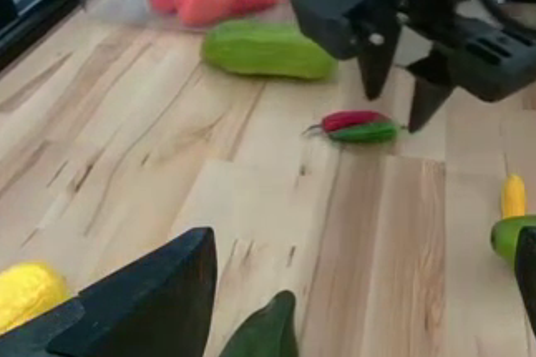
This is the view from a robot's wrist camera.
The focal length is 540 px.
To grasp the yellow squash at (25, 291), the jaws have to slide left.
The forward offset of the yellow squash at (25, 291) from the gripper's fingertips along the gripper's pointing direction is 0.13 m.
